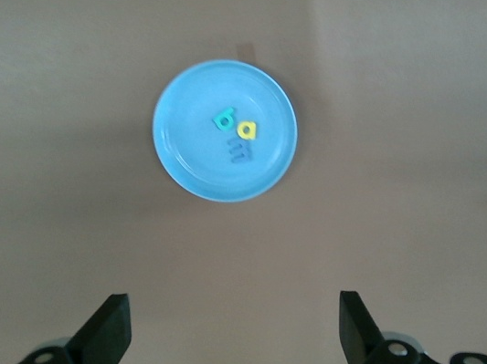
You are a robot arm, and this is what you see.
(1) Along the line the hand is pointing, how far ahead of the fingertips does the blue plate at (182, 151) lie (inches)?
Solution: 13.9
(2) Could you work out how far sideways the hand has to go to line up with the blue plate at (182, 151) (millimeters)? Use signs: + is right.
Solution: -100
